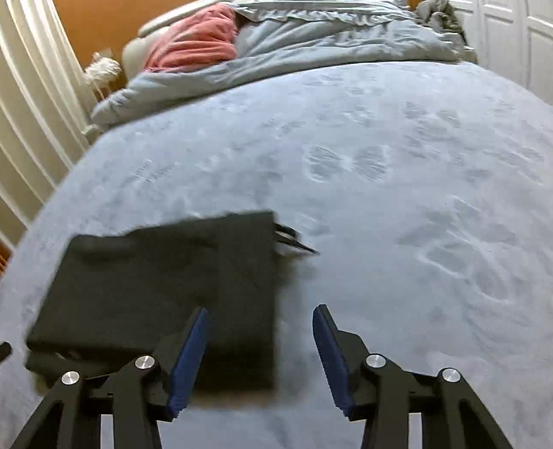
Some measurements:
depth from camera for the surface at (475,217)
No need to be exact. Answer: 232 mm
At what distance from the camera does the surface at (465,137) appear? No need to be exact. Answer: 341 mm
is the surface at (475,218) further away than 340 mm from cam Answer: no
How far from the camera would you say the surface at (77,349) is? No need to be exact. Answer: 182 mm
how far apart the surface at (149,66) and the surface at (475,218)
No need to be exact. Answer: 1330 mm
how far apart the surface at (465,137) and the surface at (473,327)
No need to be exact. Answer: 332 mm
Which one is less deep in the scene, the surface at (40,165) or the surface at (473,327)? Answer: the surface at (473,327)
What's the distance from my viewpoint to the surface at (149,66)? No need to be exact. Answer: 980 mm
